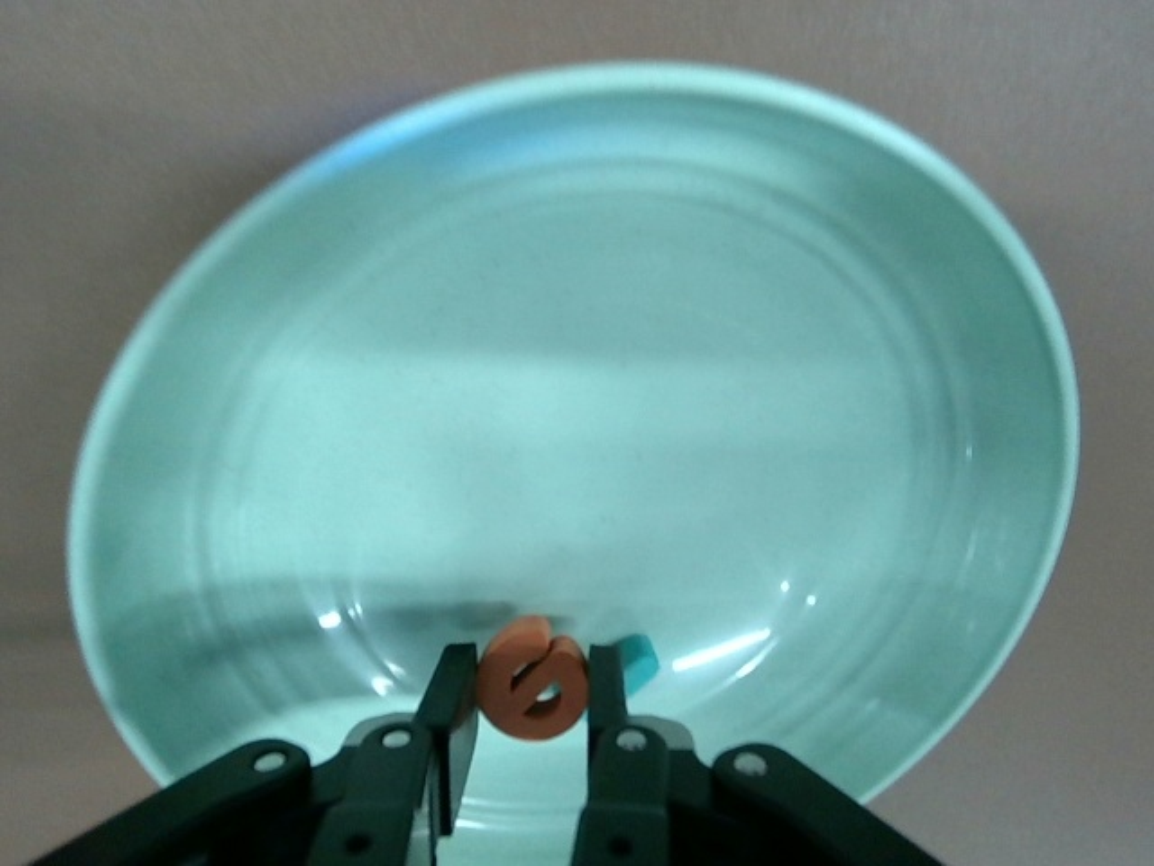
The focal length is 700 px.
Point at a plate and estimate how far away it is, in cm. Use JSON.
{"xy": [577, 363], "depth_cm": 14.0}
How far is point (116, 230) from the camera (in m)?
0.121
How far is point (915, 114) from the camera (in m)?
0.136
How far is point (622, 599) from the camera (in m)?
0.167
